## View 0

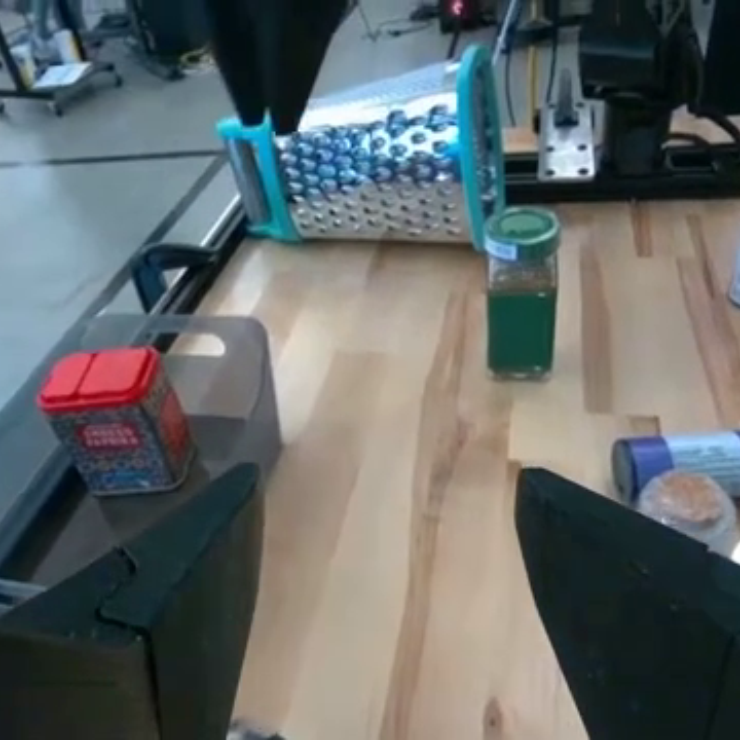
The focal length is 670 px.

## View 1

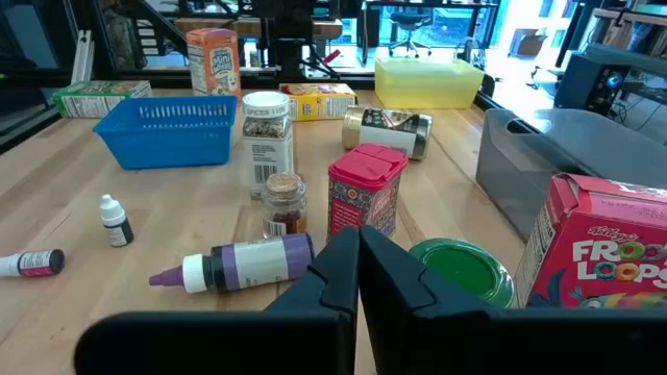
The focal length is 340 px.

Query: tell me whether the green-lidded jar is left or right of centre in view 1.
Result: Right.
